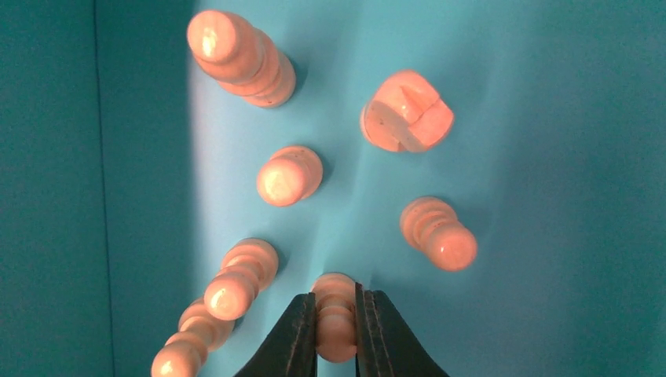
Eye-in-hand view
Question: From the camera's point of view, which is nearer: point (459, 256) or point (148, 262)? Reply in plain English.
Answer: Of point (459, 256) and point (148, 262), the camera is closer to point (459, 256).

Question: Along the viewing direction, how far away is point (580, 216)? Reply in plain English.
Answer: The picture puts point (580, 216) at a depth of 3.9in.

Question: Need depth of point (515, 204) from the camera. Reply in plain English.
Answer: Looking through the camera, point (515, 204) is about 3.9in away.

Question: Tell me the distance between the camera and point (517, 326). Reply in plain English.
Answer: Point (517, 326) has a depth from the camera of 4.1in.

